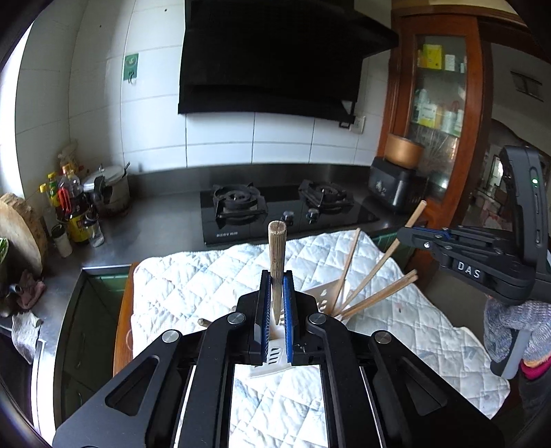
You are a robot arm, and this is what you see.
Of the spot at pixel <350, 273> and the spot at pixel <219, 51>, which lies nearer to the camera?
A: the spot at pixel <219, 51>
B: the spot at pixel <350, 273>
B
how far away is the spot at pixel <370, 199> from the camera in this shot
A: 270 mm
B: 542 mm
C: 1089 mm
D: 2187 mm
C
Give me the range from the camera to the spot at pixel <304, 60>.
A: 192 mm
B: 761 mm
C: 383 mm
B
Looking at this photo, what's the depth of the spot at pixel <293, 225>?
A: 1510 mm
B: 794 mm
B
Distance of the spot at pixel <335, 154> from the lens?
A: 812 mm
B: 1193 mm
B
